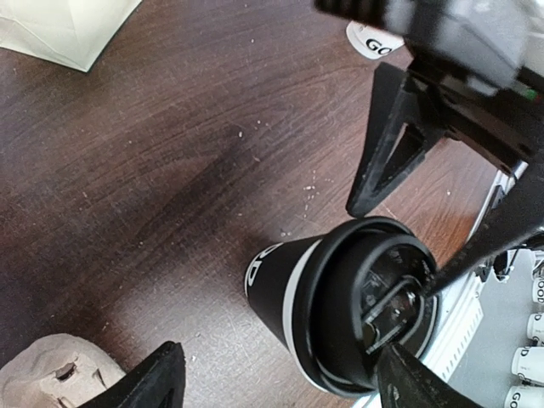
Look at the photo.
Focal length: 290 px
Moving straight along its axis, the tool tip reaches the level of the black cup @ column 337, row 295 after 0.6 in.
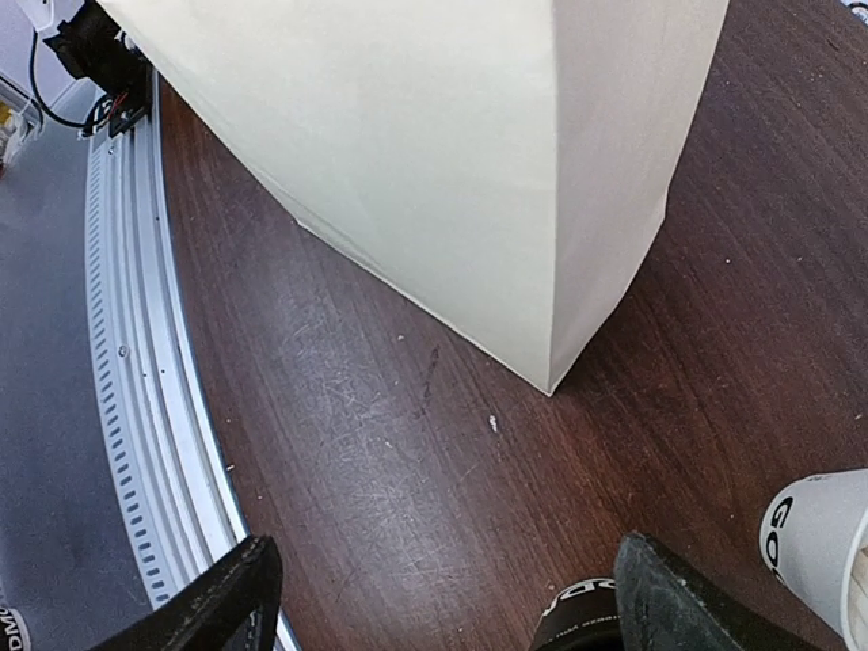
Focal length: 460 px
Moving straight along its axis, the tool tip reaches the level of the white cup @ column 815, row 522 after 1.3 in.
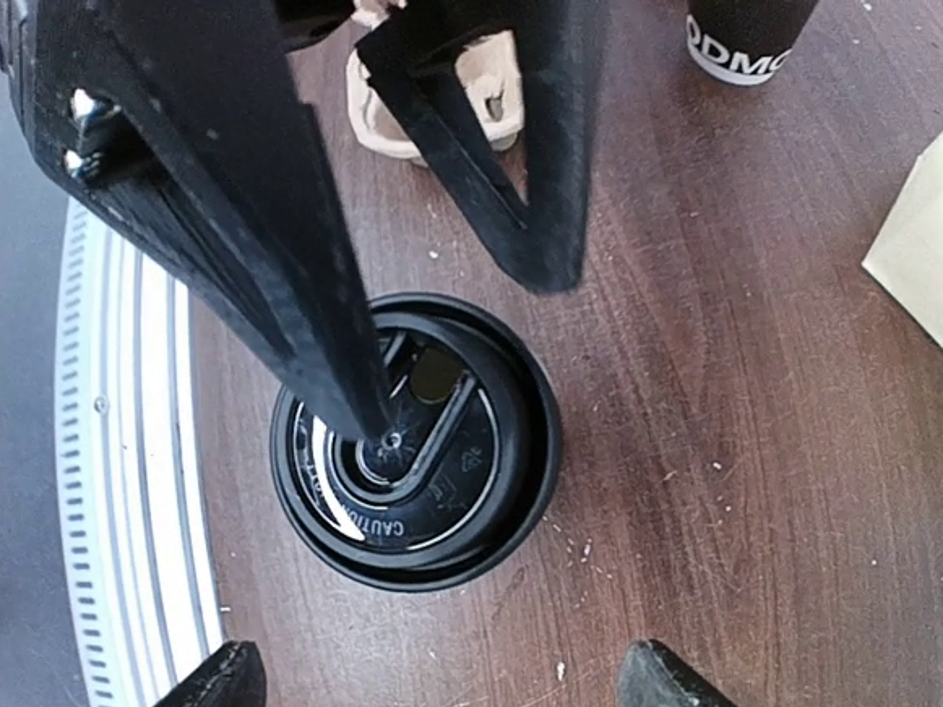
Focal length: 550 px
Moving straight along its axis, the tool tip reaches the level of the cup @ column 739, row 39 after 8.9 in.
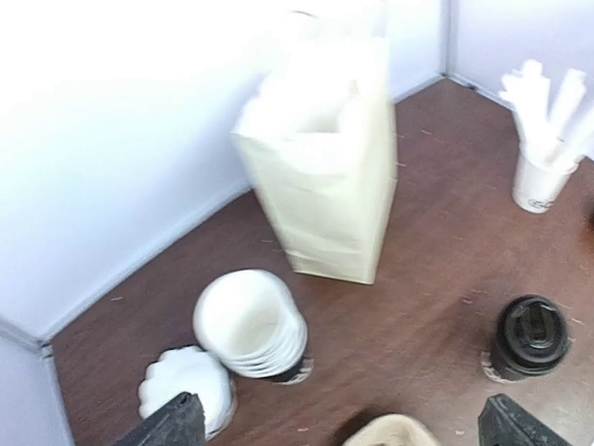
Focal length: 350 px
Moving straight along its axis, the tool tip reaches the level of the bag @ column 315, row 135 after 9.3 in.
